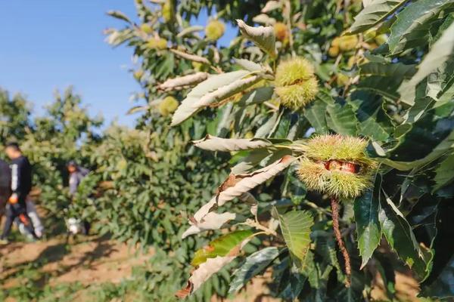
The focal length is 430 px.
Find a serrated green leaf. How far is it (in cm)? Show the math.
Pixel: (368, 221)
Opposite edges: (363, 266), (377, 175)
Size in pixels = sqrt((377 - 363)^2 + (266 - 175)^2) = 92 px
Actual size ≈ 9.3 cm
Distance = focal length * actual size / size in pixels = 430 * 9.3 / 92 = 43.5 cm
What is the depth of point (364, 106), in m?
0.625
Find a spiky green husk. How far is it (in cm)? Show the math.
Pixel: (337, 176)
Opposite edges: (300, 160), (373, 172)
Size in pixels = sqrt((373 - 300)^2 + (172 - 160)^2) = 74 px
Actual size ≈ 7.5 cm
Distance = focal length * actual size / size in pixels = 430 * 7.5 / 74 = 43.6 cm
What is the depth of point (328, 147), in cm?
43.2
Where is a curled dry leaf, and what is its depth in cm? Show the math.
Pixel: (243, 185)
Opposite edges: (194, 214), (292, 156)
Size in pixels = sqrt((292 - 194)^2 + (214 - 156)^2) = 114 px
Actual size ≈ 11.8 cm
Distance = focal length * actual size / size in pixels = 430 * 11.8 / 114 = 44.5 cm
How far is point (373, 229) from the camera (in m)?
0.429
